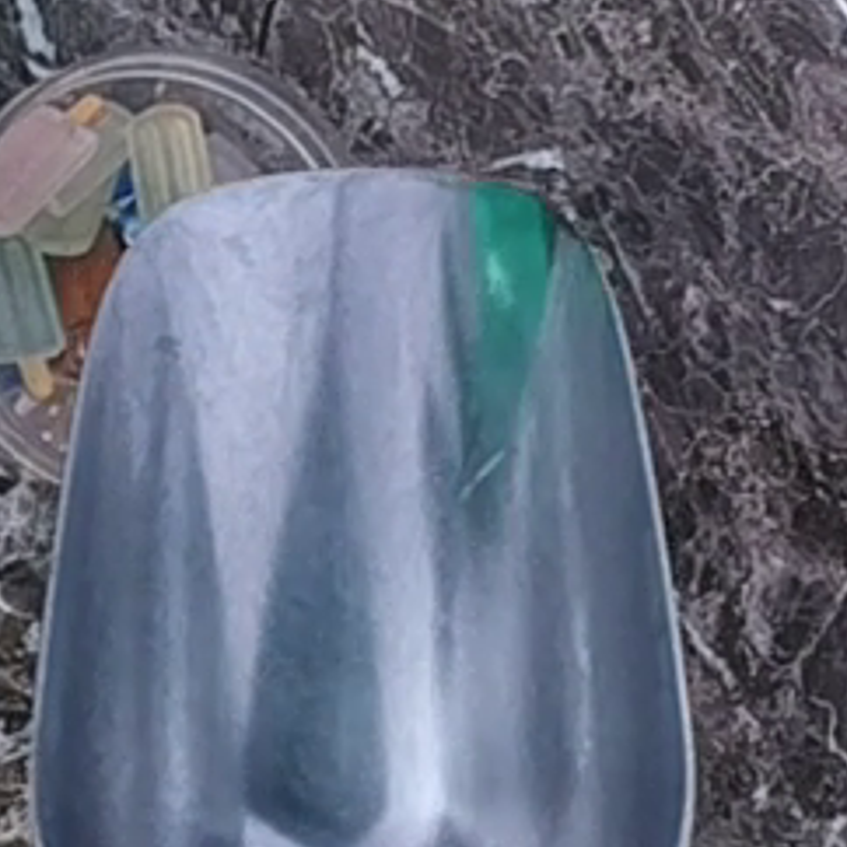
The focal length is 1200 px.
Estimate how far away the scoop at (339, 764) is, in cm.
10.3
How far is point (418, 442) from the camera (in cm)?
12.3
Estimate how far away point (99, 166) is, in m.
0.215
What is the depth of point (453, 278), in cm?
13.2
